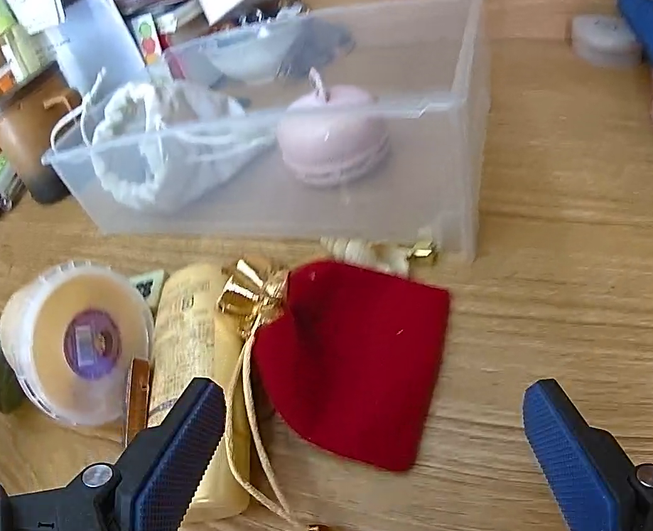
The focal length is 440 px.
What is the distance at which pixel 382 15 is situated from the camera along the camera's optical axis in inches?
10.16

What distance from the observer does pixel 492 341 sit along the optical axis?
0.515 ft

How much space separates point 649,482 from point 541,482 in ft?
0.215

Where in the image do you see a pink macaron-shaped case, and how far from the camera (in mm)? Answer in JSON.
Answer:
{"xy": [337, 138], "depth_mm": 161}

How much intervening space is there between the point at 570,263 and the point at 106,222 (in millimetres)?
279

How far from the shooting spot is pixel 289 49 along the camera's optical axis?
0.298m

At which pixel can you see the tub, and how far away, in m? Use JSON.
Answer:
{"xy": [77, 344], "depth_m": 0.155}

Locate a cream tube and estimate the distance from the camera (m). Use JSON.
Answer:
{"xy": [195, 355], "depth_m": 0.155}

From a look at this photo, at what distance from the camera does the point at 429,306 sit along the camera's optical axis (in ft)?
0.561

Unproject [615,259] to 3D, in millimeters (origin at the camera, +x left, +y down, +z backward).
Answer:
(-127, -3, -163)

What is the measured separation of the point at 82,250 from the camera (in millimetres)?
286

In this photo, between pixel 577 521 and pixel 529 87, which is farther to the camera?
pixel 529 87

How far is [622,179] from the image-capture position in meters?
0.193

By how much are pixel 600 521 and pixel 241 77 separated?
35.9 cm

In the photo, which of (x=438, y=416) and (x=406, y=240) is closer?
(x=438, y=416)

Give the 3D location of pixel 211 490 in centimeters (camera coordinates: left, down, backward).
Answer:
(3.9, 7.2, -12.7)

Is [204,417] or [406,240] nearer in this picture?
[204,417]

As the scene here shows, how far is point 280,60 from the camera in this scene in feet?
1.009

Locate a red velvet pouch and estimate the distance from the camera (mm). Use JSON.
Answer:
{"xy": [358, 362], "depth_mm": 158}

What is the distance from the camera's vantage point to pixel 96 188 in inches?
9.64

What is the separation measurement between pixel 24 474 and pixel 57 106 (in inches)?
11.57
